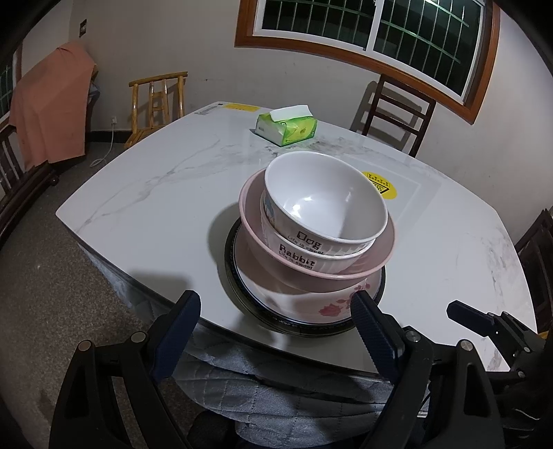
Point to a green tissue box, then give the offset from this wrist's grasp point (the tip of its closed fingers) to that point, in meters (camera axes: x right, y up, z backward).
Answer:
(286, 125), offset (0.026, 0.287, -0.316)

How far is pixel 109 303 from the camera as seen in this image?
68.3 cm

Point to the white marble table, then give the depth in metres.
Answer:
[156,194], 0.318 metres

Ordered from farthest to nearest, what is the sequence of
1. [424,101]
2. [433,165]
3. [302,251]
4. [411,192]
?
[433,165], [424,101], [411,192], [302,251]

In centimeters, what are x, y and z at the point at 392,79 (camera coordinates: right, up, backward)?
(60.6, 80.3, -75.9)

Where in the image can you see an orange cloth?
[49,110]

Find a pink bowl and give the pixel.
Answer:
(373,262)

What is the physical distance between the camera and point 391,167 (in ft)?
1.666

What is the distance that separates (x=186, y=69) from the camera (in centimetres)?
101.8

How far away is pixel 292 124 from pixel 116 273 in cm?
46.1

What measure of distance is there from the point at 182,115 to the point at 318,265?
1376mm

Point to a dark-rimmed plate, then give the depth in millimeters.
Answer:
(231, 276), 206 millimeters

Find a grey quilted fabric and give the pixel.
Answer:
(276, 389)

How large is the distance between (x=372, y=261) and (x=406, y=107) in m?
1.144

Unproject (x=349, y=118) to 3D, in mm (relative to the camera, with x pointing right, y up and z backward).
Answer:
(436, 683, -1067)

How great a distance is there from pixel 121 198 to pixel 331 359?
15.74 inches

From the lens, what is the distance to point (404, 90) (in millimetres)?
771

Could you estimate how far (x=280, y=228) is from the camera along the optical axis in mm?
159

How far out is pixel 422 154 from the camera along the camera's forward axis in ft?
3.443

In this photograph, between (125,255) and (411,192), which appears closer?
(125,255)

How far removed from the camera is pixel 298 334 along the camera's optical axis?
17.8cm

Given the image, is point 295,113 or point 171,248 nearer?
point 171,248

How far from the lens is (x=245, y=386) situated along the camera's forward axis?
0.217 metres
